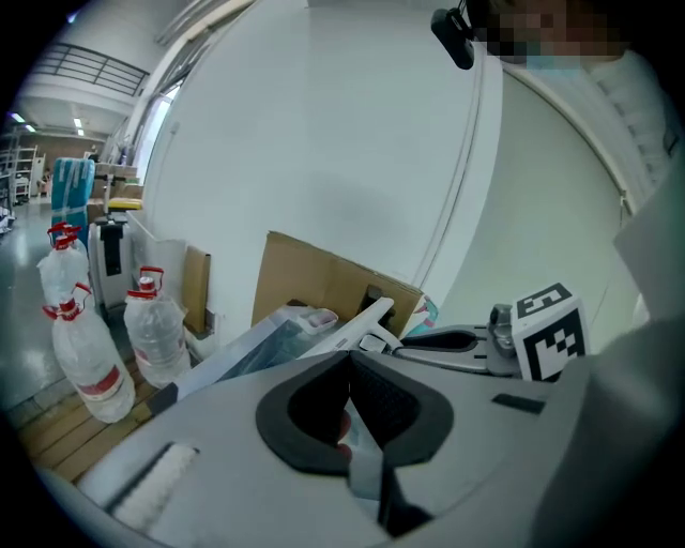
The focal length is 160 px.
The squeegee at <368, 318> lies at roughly 20 cm from the camera.
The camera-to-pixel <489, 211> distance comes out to 52 cm.
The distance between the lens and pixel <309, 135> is 50 cm.
